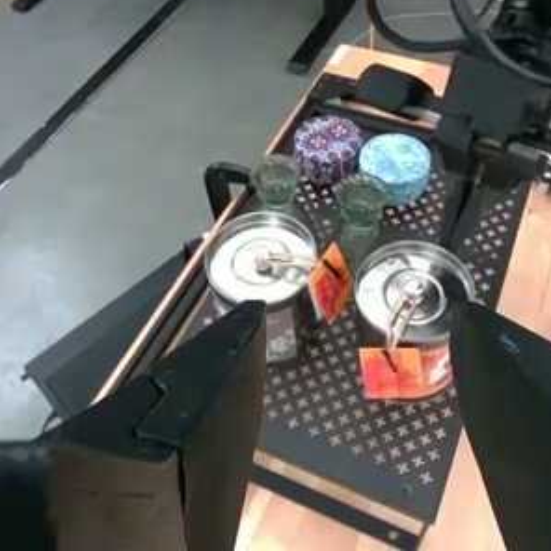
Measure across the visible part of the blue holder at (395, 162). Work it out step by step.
Real size ≈ 6.8 cm
Edges: (375, 136), (422, 196)
Apparent size = √((422 - 375)² + (196 - 136)²) = 76 px
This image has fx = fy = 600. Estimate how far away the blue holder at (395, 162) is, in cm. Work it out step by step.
Depth = focal length · real size / apparent size = 600 · 6.8 / 76 = 53.7 cm
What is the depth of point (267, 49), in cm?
238.6
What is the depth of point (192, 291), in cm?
64.1
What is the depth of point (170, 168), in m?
1.970
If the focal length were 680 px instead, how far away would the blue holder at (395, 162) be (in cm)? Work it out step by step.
Depth = focal length · real size / apparent size = 680 · 6.8 / 76 = 60.8 cm
